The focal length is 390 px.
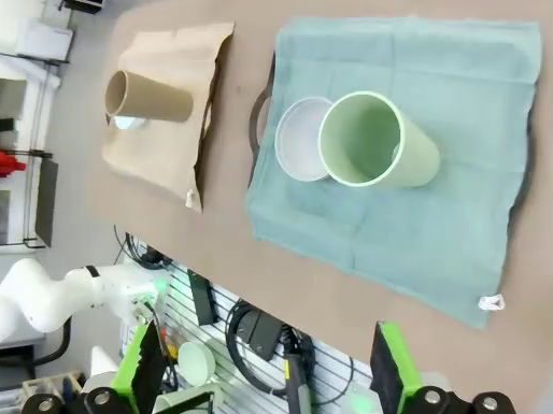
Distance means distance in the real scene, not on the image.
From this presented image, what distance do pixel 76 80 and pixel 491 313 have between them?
387.1 cm

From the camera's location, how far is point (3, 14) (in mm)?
2910

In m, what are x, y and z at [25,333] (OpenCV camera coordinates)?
(-2.949, 1.451, 3.731)

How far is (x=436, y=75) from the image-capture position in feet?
1.47

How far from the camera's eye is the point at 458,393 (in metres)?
0.42

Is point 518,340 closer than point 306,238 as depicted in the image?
Yes

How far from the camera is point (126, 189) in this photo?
915 millimetres

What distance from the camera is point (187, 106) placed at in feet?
2.42

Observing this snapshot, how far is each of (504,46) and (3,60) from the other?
428.9cm

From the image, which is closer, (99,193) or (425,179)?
(425,179)

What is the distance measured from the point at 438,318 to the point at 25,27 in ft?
13.96

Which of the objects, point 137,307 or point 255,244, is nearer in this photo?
point 255,244

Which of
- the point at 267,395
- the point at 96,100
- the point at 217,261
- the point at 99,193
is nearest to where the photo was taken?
the point at 217,261

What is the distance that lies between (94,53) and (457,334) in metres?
3.59

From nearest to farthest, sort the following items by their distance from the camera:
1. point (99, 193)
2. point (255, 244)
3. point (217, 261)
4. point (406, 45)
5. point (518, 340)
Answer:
point (518, 340) < point (406, 45) < point (255, 244) < point (217, 261) < point (99, 193)

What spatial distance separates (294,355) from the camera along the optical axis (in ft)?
2.33

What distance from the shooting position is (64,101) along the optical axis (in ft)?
11.51

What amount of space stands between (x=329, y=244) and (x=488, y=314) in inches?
9.16

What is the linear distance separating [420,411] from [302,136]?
480 millimetres

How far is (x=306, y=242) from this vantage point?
0.57 metres

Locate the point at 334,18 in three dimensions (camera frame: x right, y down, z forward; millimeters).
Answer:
(91, -293, 554)

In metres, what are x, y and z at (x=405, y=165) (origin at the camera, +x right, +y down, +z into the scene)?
(0.116, -0.039, 0.338)

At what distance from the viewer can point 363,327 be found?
516 mm
